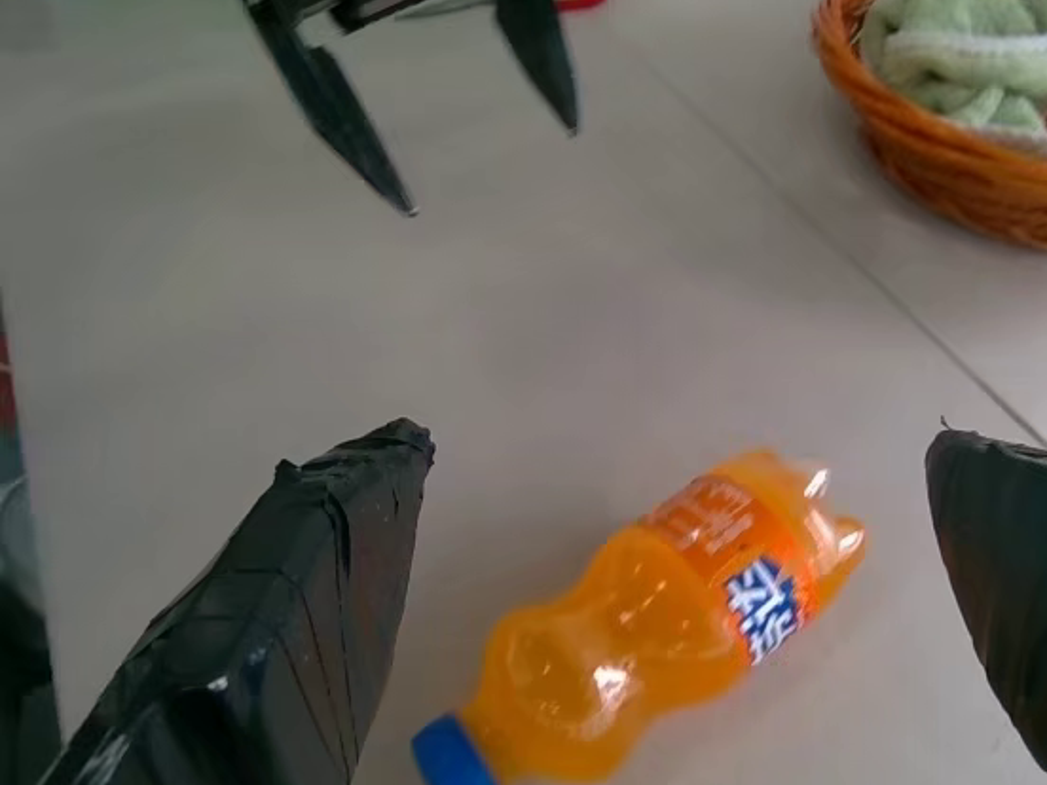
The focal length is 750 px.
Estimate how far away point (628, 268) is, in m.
0.38
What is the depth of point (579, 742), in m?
0.20
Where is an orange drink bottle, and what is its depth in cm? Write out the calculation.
Pixel: (706, 583)
Edges: (585, 572), (682, 706)
Size in pixels = sqrt((682 - 585)^2 + (706 - 572)^2) = 165 px
Actual size ≈ 4.8 cm
Distance = focal length * actual size / size in pixels = 750 * 4.8 / 165 = 21.8 cm
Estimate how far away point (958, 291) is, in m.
0.39
